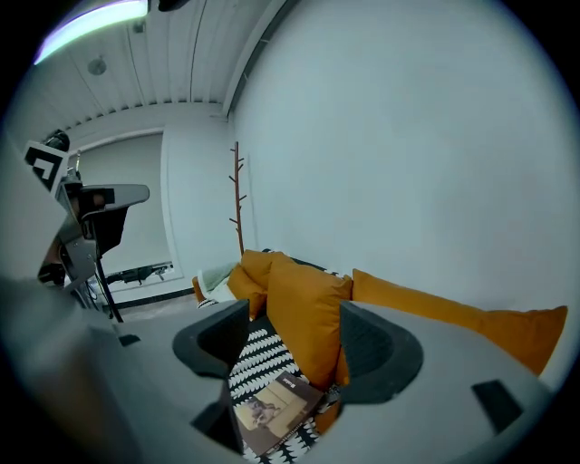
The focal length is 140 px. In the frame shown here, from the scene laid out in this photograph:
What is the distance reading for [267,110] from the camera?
89.8 centimetres

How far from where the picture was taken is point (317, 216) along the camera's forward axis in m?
0.683

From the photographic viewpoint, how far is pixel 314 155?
62.1 centimetres

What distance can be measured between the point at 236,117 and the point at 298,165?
1865 millimetres

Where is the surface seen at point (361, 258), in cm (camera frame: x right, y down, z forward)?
(27.8, 10.4, 51.5)

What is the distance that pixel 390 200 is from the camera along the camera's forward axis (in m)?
0.385

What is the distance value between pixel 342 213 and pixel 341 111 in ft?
1.433

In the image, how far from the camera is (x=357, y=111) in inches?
15.16

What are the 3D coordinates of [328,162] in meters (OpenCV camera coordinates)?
(0.162, -0.313, 0.562)

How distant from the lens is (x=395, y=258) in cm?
39.7

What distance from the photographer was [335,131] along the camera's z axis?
0.490 metres

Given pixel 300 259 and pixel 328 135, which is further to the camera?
pixel 300 259

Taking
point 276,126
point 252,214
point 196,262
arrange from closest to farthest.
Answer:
point 276,126
point 252,214
point 196,262

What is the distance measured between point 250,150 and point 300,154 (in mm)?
880

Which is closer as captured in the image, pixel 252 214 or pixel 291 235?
pixel 291 235

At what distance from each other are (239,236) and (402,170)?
136.4cm

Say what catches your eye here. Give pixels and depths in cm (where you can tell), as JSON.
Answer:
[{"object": "book", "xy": [271, 408]}, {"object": "bare branch-like coat stand", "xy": [237, 197], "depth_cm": 127.8}]

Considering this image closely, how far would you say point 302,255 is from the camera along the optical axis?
33.66 inches
